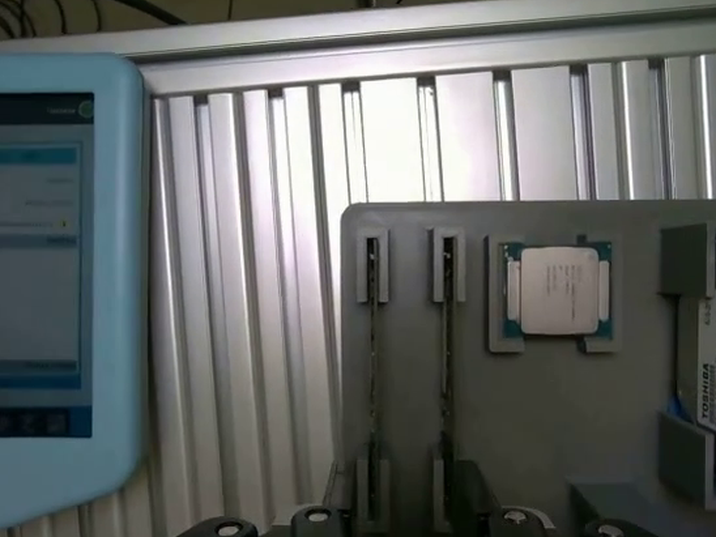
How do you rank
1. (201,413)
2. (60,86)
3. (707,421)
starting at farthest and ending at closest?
(201,413) > (60,86) > (707,421)

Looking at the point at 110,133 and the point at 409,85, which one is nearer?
the point at 110,133

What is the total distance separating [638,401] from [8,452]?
1.013 ft

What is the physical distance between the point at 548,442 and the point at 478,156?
0.152 m

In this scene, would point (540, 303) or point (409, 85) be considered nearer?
point (540, 303)

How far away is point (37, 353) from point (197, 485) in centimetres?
10.7

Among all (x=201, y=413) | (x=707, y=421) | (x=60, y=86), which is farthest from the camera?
(x=201, y=413)

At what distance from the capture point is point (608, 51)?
267mm

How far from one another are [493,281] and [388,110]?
4.13 inches

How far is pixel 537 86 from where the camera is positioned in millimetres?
269

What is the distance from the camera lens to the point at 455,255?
23.6cm

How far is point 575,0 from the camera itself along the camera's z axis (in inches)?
10.50

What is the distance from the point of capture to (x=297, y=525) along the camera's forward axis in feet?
0.323

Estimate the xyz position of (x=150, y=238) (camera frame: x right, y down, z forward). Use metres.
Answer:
(-0.111, -0.016, 0.277)

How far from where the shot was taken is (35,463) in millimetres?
239

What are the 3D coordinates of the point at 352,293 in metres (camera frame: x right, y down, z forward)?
(-0.003, 0.013, 0.265)

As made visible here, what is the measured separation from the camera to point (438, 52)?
27.2 cm

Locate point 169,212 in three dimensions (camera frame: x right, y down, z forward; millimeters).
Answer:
(-101, -30, 278)

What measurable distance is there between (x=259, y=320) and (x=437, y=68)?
0.163 meters

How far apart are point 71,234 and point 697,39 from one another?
1.085 feet

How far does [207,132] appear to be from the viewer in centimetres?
28.0

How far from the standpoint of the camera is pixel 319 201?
0.274 meters
